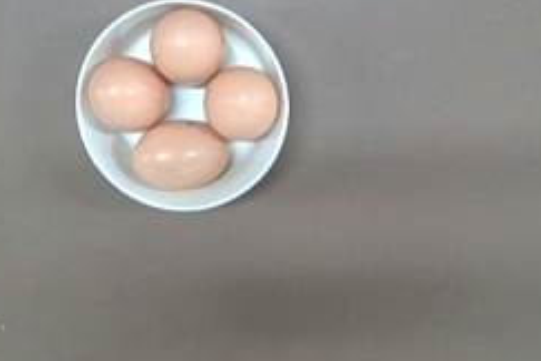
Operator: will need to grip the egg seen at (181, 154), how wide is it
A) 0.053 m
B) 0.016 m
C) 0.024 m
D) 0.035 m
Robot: A)
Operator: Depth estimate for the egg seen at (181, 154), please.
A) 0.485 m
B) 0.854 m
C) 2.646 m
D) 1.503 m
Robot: A)
